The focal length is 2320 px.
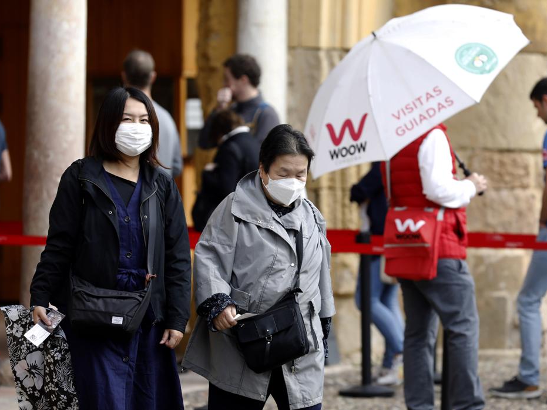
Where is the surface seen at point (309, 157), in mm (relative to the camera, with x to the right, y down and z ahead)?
(124, -166, 8015)

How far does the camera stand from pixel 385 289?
48.5ft

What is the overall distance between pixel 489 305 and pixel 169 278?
8.94 m

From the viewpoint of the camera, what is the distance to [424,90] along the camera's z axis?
10255 mm

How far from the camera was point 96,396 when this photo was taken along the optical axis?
25.2 ft

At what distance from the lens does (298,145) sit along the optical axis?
7.94 meters

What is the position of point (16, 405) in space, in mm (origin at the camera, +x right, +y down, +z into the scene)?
(-1321, 1030, 11904)

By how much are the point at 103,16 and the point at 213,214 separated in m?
12.8

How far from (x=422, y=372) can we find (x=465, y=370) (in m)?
0.32

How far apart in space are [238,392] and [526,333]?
5888mm

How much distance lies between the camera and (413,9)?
17.2 meters

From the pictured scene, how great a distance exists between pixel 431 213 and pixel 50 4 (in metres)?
3.14

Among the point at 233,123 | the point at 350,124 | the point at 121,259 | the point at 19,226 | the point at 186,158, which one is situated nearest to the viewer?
the point at 121,259

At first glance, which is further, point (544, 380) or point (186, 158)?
point (186, 158)

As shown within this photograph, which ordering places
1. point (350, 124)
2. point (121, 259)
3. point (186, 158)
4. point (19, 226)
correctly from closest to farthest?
point (121, 259) < point (350, 124) < point (19, 226) < point (186, 158)

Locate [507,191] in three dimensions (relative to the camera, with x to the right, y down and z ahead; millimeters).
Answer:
(1693, -96, 16775)

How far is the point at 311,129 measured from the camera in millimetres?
10867

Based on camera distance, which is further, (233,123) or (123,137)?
(233,123)

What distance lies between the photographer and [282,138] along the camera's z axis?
7941 millimetres

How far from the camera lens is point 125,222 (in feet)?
25.5

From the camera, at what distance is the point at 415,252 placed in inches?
418

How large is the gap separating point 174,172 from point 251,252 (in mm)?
5902

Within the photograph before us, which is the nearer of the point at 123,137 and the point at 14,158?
the point at 123,137
